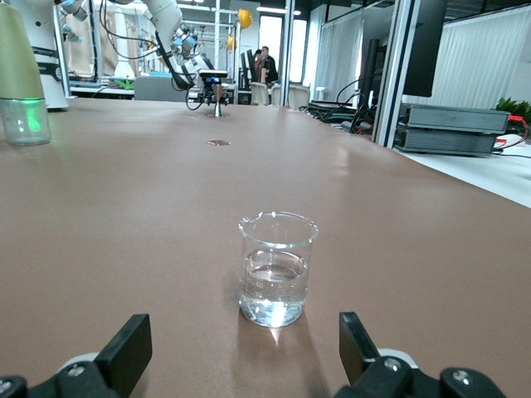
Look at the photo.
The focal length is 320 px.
Operator: Estimate the tumbler's real width, not how big it looks in the image. (Unit: cm) Tell me briefly.
Robot: About 4.2 cm.
Operator: Compute the real length of the tumbler. (Unit: cm) Tell me briefly.
Robot: 7.6 cm or so.
Operator: If I'm looking through this camera, how far away is the tumbler, in cm? Tell me briefly.
Robot: Approximately 19.1 cm.
